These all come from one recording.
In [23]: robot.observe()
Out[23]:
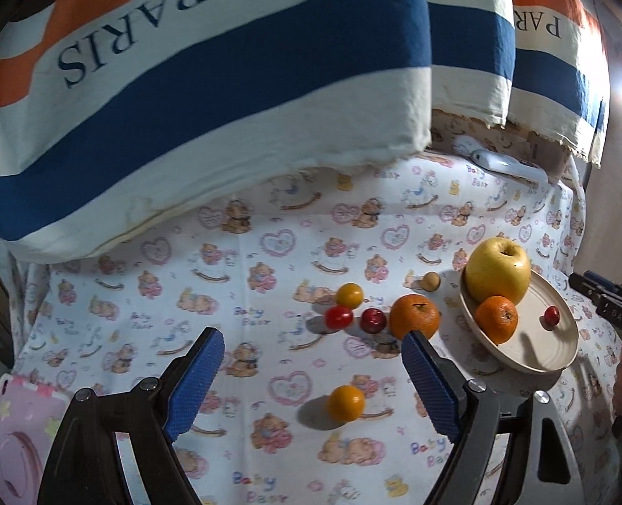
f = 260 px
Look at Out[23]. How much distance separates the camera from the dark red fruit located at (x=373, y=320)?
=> 231 millimeters
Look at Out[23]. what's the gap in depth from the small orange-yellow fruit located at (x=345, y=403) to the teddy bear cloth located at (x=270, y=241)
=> 102 millimeters
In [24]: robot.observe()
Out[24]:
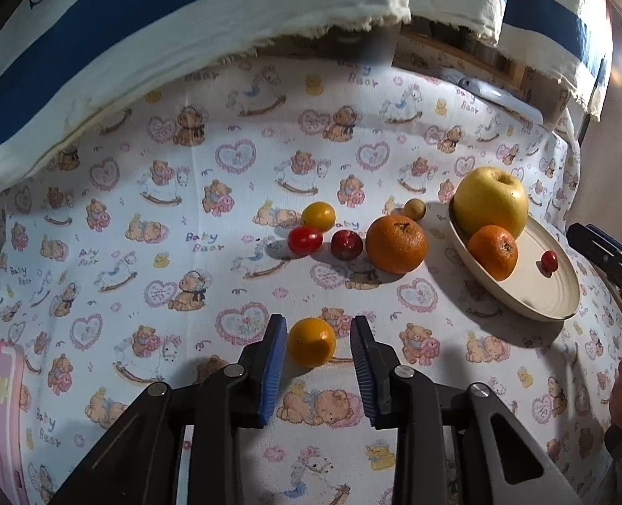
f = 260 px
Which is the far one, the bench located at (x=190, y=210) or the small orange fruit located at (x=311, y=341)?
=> the bench
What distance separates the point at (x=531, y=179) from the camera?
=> 295 millimeters
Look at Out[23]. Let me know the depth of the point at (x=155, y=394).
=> 60 millimeters
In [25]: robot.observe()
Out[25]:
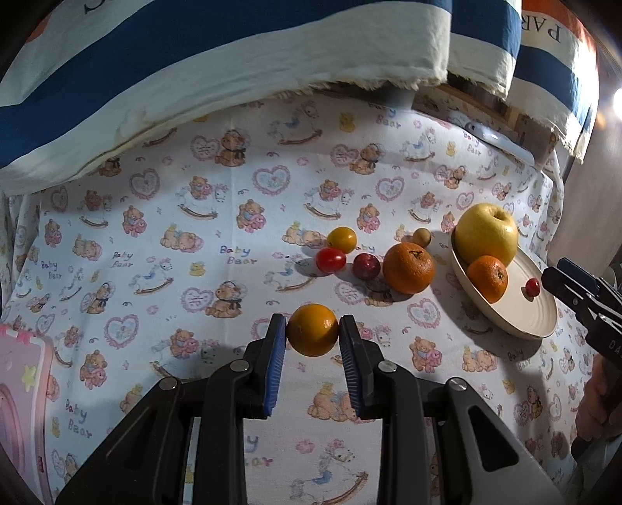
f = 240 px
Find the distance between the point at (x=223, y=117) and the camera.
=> 169 millimeters
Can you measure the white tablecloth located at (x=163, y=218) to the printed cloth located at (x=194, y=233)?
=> 38 millimeters
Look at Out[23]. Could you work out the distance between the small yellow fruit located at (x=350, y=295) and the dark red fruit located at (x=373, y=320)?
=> 36 millimeters
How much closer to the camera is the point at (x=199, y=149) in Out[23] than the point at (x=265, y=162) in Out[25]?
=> 62 millimeters
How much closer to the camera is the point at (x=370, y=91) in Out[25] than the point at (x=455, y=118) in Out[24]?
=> 29 millimeters
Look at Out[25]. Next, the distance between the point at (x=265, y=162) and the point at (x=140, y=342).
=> 190 millimeters
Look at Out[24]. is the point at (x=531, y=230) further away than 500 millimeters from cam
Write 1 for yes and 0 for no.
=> 0
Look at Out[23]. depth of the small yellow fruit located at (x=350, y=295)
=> 251 millimeters
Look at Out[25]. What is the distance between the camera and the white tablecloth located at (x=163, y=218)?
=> 212 millimeters
